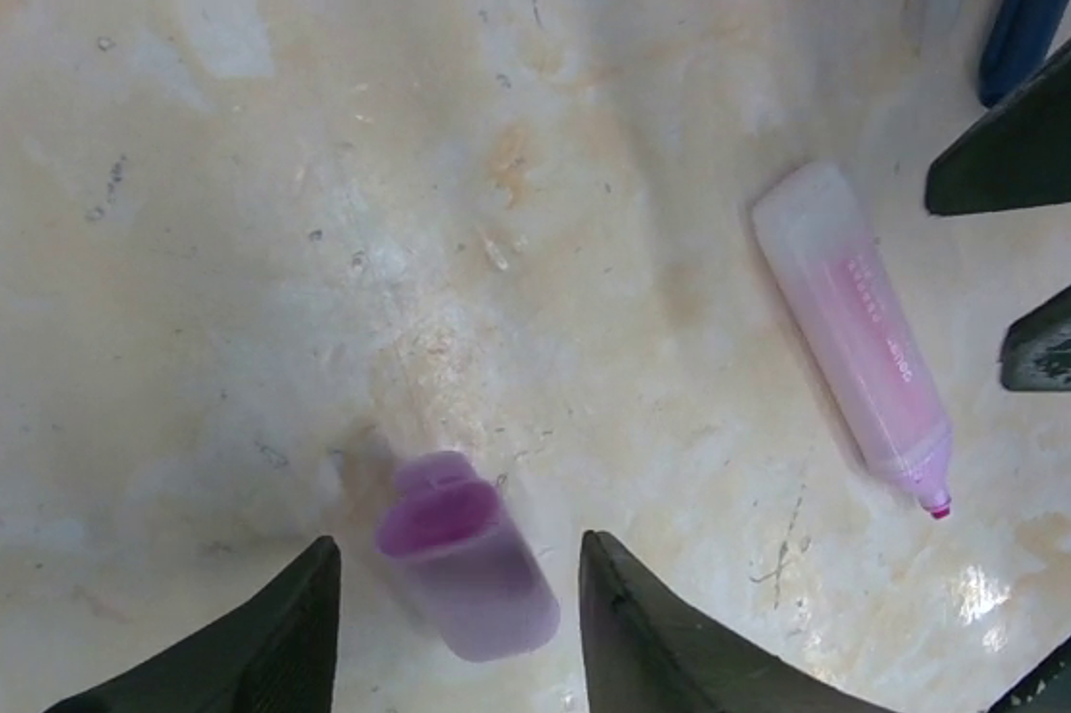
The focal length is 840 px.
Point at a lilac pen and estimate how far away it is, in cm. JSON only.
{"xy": [449, 540], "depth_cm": 14.5}
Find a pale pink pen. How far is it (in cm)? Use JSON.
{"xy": [811, 228], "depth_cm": 19.6}
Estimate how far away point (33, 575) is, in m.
0.137
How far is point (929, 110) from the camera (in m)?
0.209
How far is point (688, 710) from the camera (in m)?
0.076
